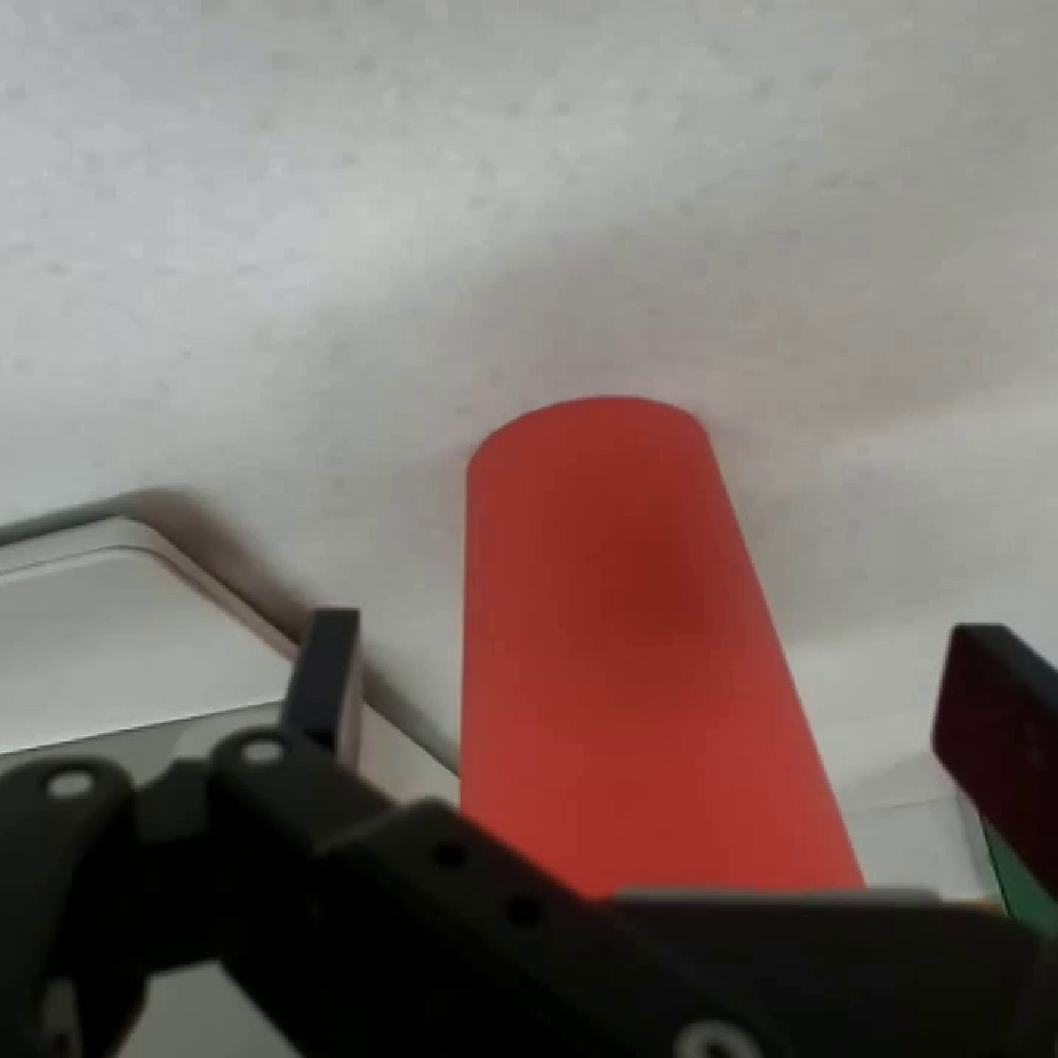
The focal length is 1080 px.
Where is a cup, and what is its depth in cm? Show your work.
Pixel: (625, 645)
Edges: (460, 732), (771, 622)
Size in pixels = sqrt((771 - 460)^2 + (732 - 622)^2) = 330 px
Real size: about 6.5 cm
Depth = focal length * real size / size in pixels = 1080 * 6.5 / 330 = 21.3 cm
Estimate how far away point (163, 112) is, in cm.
16.6
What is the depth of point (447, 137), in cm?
17.3
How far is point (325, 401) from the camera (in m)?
0.232
